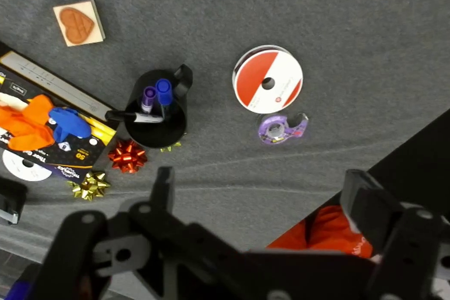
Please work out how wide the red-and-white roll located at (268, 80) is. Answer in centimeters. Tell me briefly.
9.8 centimetres wide.
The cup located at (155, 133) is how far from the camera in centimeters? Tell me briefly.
44.7 centimetres or so.
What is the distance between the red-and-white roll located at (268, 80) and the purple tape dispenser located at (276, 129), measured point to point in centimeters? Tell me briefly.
Estimated: 8.9 centimetres.
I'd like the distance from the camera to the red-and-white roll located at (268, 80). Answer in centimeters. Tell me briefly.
The red-and-white roll located at (268, 80) sits about 47.1 centimetres away.
